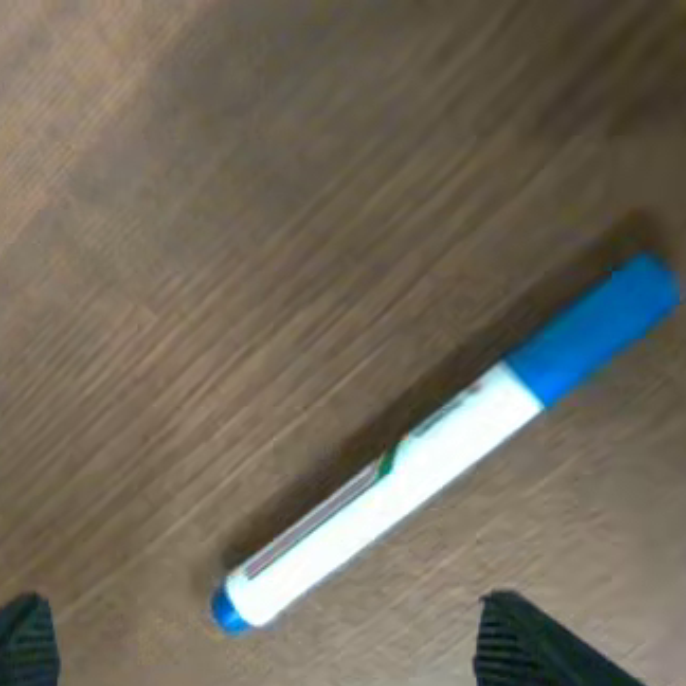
Q: in the gripper's frame, how should the end effector translate to align with the blue cap at (623, 308)?
A) right 0.08 meters, up 0.02 meters B) left 0.08 meters, up 0.02 meters
A) right 0.08 meters, up 0.02 meters
Determine if the end effector, advanced 0.032 meters along its pointing direction, would still be short of the blue cap at (623, 308).
A) No B) Yes
B) Yes
